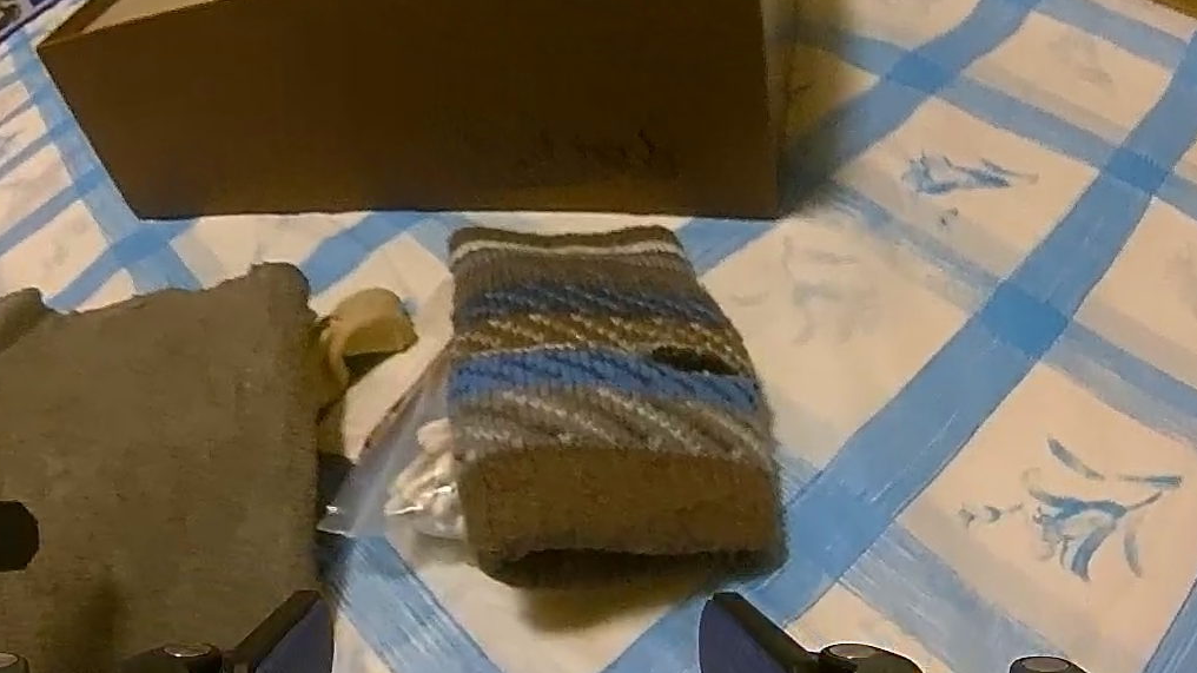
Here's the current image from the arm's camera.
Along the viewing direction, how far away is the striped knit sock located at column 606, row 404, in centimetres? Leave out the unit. 23.9
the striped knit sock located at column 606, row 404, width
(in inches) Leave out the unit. 3.7
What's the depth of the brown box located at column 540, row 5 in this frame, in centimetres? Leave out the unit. 28.5
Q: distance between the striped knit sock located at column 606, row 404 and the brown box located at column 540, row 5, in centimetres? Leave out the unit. 14.6
